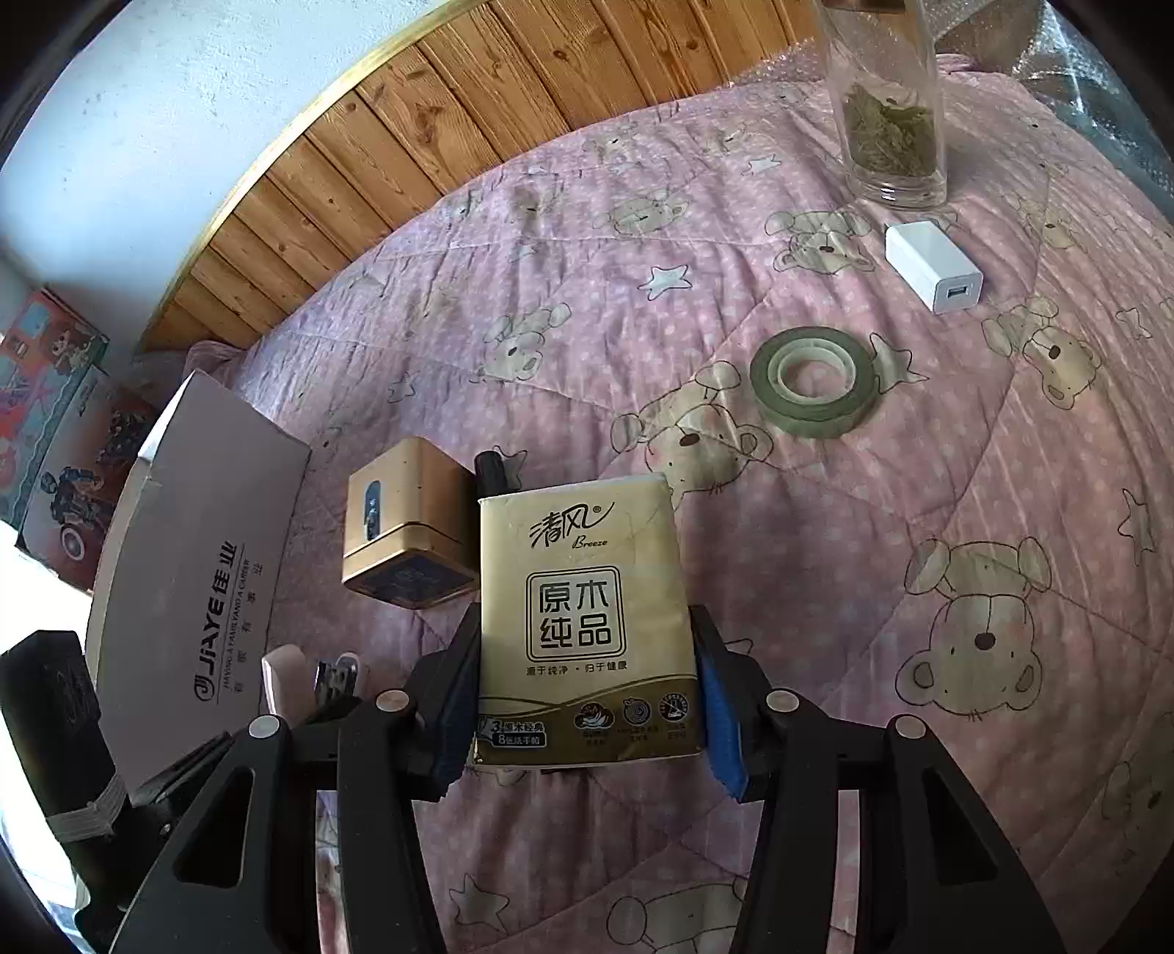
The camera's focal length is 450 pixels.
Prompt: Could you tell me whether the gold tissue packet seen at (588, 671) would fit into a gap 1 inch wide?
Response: No.

